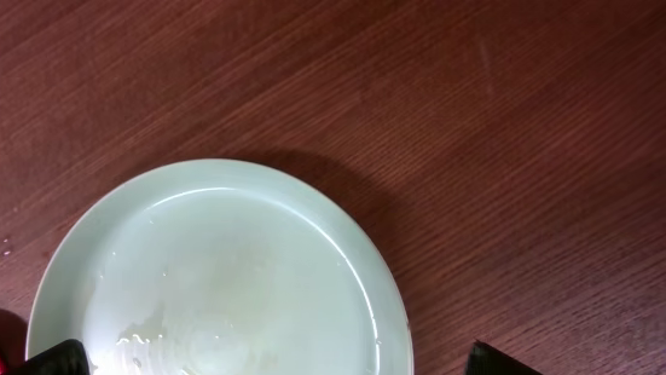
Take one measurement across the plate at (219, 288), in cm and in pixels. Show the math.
Actual span ≈ 17.7 cm
Edge pixels: (35, 297), (400, 297)
Span in pixels = 400 - 35 = 365 px
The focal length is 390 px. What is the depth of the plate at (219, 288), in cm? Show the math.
Depth = focal length · actual span / span in pixels = 390 · 17.7 / 365 = 18.9 cm
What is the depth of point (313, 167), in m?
0.212
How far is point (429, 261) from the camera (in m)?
0.195
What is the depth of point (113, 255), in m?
0.208
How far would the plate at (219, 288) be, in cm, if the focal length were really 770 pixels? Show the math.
Depth = focal length · actual span / span in pixels = 770 · 17.7 / 365 = 37.3 cm
